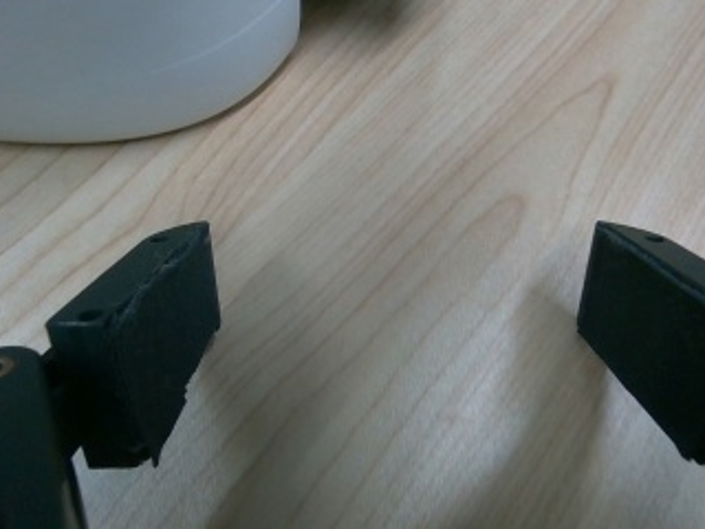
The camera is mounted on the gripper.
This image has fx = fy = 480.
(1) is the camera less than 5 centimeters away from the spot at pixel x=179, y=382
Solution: No
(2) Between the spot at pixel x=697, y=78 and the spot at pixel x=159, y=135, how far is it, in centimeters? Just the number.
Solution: 14.9
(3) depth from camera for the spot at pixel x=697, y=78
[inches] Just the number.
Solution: 5.1
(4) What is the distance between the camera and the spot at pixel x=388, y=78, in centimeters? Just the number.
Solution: 13.2
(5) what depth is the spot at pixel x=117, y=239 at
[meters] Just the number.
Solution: 0.113
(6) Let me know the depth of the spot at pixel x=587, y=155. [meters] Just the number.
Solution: 0.120
